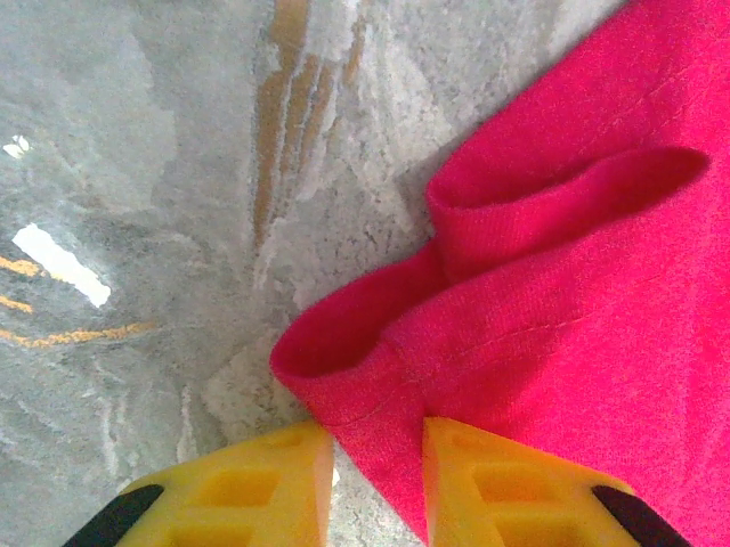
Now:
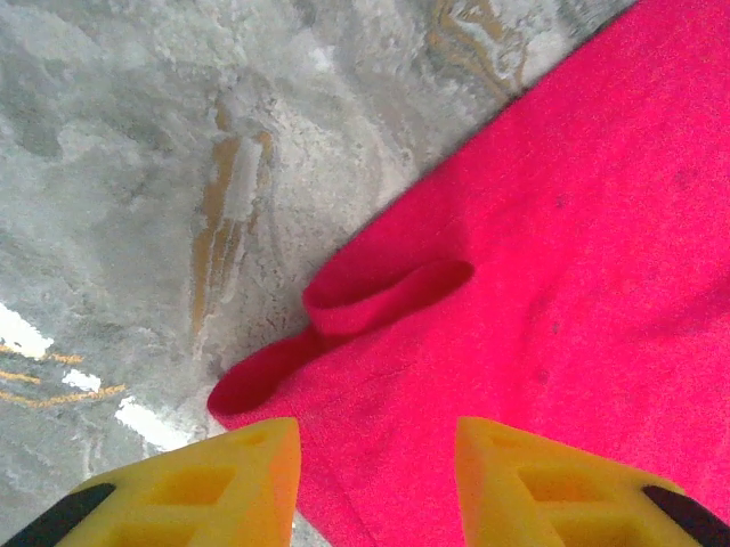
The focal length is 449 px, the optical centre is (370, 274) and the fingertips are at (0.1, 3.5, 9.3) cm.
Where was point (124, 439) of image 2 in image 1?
[157, 399]
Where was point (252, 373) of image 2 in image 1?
[337, 317]
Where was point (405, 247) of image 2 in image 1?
[589, 122]
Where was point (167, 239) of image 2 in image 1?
[215, 86]
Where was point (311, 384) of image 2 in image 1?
[431, 333]
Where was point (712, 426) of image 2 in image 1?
out of view
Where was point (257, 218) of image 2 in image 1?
[358, 57]
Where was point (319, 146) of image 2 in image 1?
out of view
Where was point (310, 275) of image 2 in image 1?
[436, 162]
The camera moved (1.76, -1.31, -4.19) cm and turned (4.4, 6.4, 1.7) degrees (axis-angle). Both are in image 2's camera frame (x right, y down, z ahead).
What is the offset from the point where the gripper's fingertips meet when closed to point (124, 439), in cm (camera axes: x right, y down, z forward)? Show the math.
In image 1: (157, 399)
Lens distortion: small
With the camera's turn undone = (157, 399) rotated by (-4.4, -6.4, -1.7) degrees = (90, 454)
Parallax in x = 90 - 124 = -34 px
Pixels from centre = 90 - 370 = -280 px
Depth = (focal length * move right - pixels from centre * move ahead) / parallax = (449 * 1.76 - (-280) * (-4.19)) / (-34) = (790.24 - 1173.2) / (-34) = -382.96 / (-34) = 11.3 cm
Right of the camera = (x - centre x) * depth / focal length = (124 - 370) * 11.3 / 449 = -6.2 cm
Down from the camera = (y - centre y) * depth / focal length = (439 - 274) * 11.3 / 449 = 4.2 cm
From the fingertips = (right, down, depth) - fingertips = (-6.2, 4.2, 11.3) - (0.1, 3.5, 9.3) = (-6.3, 0.7, 2.0) cm
Between the fingers? no
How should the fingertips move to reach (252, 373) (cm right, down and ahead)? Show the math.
In image 1: (337, 317)
Lens distortion: small
With the camera's turn undone = (337, 317) rotated by (-4.4, -6.4, -1.7) degrees = (287, 355)
Parallax in x = 287 - 252 = 35 px
Pixels from centre = 287 - 370 = -83 px
Depth = (focal length * move right - pixels from centre * move ahead) / parallax = (449 * 1.76 - (-83) * (-4.19)) / 35 = (790.24 - 347.77) / 35 = 442.47 / 35 = 12.6 cm
Right of the camera = (x - centre x) * depth / focal length = (252 - 370) * 12.6 / 449 = -3.3 cm
Down from the camera = (y - centre y) * depth / focal length = (373 - 274) * 12.6 / 449 = 2.8 cm
From the fingertips = (right, down, depth) - fingertips = (-3.3, 2.8, 12.6) - (0.1, 3.5, 9.3) = (-3.4, -0.7, 3.3) cm
Between the fingers? no
